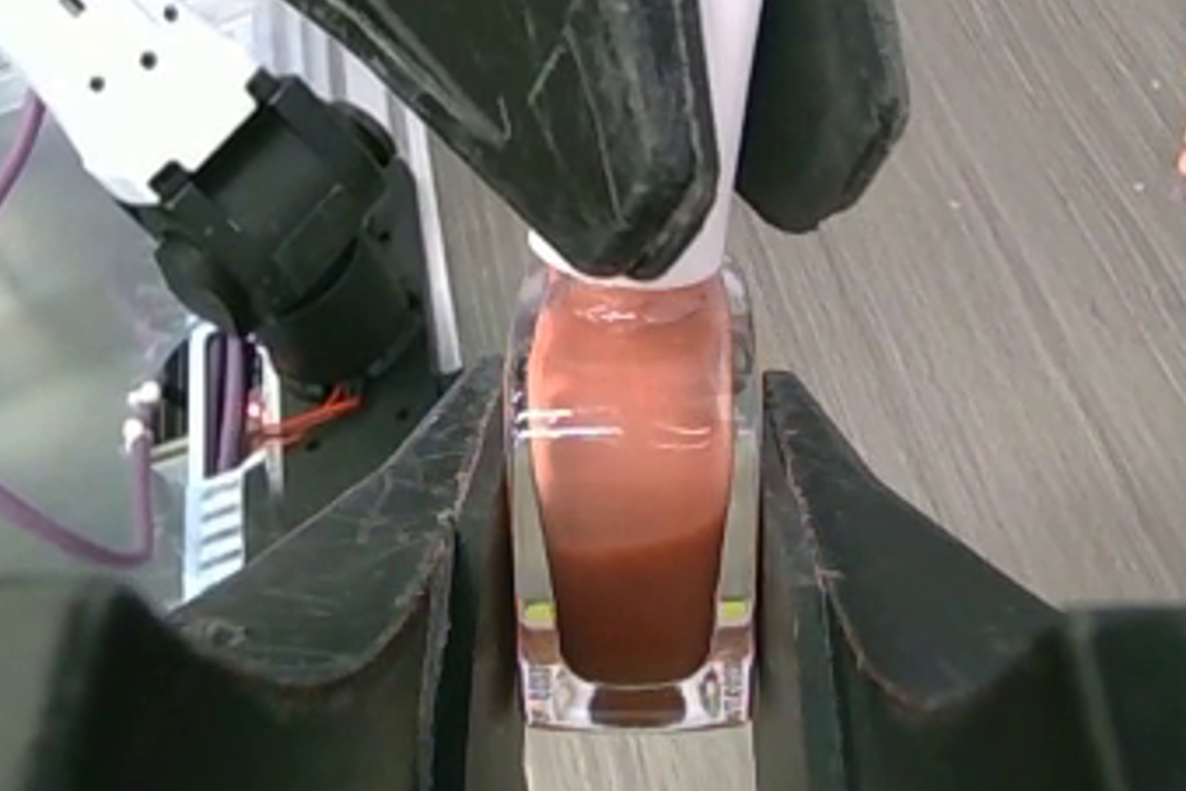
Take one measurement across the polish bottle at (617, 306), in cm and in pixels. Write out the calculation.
Real span ≈ 1.9 cm
Edges: (518, 304), (746, 310)
Span in pixels = √((746 − 518)² + (310 − 304)²) = 228 px
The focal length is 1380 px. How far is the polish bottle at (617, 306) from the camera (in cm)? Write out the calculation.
Distance = focal length × real span / span in pixels = 1380 × 1.9 / 228 = 11.5 cm
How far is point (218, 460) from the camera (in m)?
0.583
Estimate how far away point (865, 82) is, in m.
0.106
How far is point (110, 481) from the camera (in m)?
0.596
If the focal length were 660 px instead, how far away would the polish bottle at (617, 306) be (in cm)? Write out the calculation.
Distance = focal length × real span / span in pixels = 660 × 1.9 / 228 = 5.5 cm
